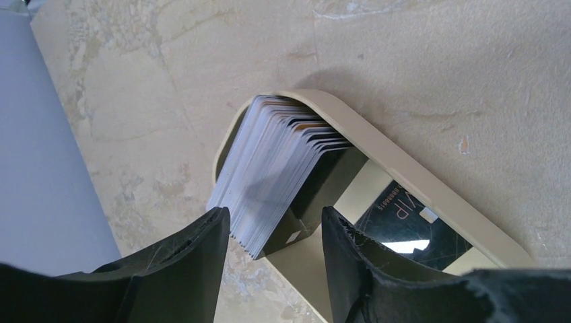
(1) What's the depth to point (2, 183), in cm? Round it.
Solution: 35 cm
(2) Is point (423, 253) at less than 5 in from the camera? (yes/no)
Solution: No
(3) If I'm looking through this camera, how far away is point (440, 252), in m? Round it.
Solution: 0.16 m
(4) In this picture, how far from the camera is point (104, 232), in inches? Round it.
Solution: 16 in
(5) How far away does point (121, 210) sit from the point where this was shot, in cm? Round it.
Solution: 36 cm
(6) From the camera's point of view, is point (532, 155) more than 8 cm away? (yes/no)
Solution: Yes
